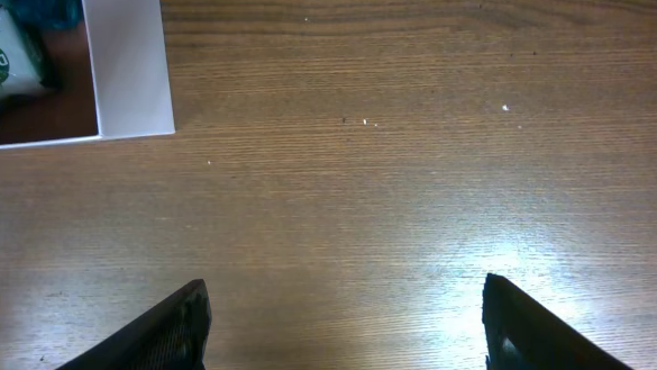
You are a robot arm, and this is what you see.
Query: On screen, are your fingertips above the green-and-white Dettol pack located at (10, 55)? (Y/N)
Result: N
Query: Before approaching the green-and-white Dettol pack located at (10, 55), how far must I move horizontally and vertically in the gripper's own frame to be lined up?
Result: 218 mm to the left / 38 mm up
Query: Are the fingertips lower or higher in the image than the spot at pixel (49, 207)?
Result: lower
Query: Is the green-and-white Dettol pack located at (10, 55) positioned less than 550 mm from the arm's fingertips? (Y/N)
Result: Y
